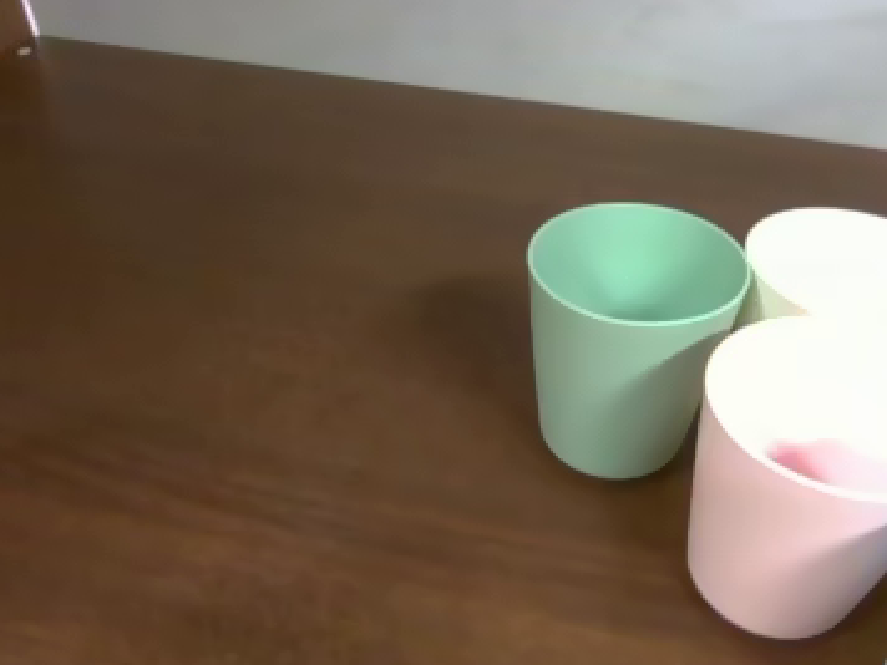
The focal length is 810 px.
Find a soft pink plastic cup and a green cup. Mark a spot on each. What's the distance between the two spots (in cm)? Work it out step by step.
Soft pink plastic cup: at (843, 439), depth ≈ 27.0 cm
Green cup: at (636, 267), depth ≈ 31.1 cm
Gap across the image ≈ 9.1 cm
Depth gap = 31.1 - 27.0 = 4.1 cm
Distance = sqrt(gap across the image^2 + depth gap^2) = sqrt(9.1^2 + 4.1^2) = 10.0 cm
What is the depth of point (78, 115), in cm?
53.7
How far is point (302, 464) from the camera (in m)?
0.316
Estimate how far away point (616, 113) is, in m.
0.576
